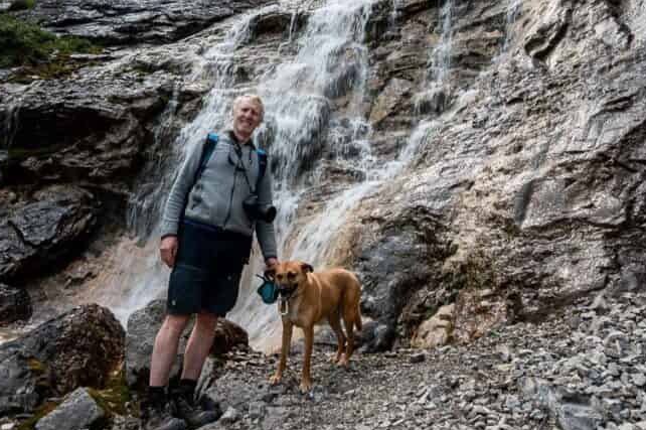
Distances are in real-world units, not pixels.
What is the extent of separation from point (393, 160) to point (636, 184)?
5943mm

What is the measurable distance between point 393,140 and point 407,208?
439 cm

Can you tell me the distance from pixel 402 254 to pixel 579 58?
5.43 meters

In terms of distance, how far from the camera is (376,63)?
47.1ft

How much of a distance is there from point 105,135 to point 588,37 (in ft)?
42.4

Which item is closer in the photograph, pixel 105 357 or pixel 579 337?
pixel 579 337

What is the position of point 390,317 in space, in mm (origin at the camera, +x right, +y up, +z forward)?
(954, -1378, 6917)

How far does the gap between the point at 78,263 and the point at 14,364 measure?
811 cm

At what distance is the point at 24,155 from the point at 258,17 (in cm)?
919

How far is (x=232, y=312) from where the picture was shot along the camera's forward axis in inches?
403

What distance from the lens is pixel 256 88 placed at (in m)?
15.6

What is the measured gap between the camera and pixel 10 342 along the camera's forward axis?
6.48 m

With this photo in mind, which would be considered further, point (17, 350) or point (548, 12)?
point (548, 12)

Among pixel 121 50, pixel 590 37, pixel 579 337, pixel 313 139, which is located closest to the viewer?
pixel 579 337

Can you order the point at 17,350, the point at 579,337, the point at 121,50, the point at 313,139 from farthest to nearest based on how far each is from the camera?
1. the point at 121,50
2. the point at 313,139
3. the point at 17,350
4. the point at 579,337

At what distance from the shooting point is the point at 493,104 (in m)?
9.71

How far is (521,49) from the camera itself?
426 inches

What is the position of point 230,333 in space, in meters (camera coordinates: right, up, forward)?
(-1.17, -1.53, 6.93)

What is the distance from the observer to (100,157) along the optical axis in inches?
575

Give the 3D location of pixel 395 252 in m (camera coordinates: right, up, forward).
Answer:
(1.14, -0.55, 7.65)

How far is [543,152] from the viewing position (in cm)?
753

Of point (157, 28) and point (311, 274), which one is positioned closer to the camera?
point (311, 274)

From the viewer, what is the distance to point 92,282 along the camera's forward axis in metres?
13.3
